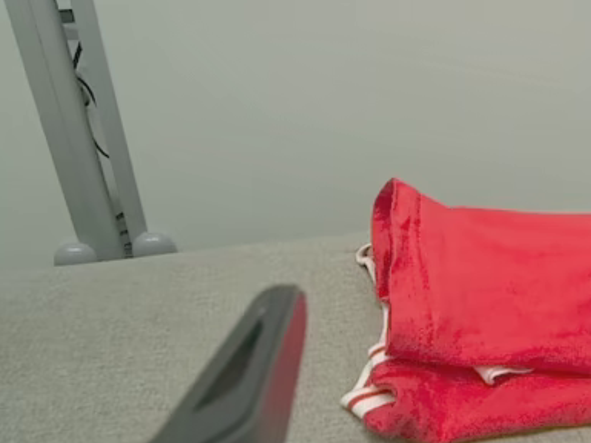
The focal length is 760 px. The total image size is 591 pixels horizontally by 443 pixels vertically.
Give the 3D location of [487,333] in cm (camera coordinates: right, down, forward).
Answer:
(7.5, 4.4, 29.0)

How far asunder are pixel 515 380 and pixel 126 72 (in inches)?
20.34

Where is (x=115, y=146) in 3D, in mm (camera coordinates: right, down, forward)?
(-158, -67, 735)

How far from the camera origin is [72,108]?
72.2 cm

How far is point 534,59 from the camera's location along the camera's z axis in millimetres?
684

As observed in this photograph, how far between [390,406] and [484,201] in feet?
1.65

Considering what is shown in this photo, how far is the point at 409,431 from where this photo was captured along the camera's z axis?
268mm

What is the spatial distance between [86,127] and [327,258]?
373 millimetres

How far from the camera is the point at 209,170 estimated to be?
742 mm

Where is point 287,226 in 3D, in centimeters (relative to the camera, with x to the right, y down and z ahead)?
(-0.6, 0.4, 76.4)

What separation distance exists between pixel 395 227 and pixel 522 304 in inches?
3.01

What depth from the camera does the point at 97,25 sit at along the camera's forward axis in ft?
2.26

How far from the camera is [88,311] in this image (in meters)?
0.40

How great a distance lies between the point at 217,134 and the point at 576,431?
0.52 m

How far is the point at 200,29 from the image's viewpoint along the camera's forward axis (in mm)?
687

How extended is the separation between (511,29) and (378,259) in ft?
1.27

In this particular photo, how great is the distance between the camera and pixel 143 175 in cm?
74.5

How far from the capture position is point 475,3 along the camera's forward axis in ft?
2.19
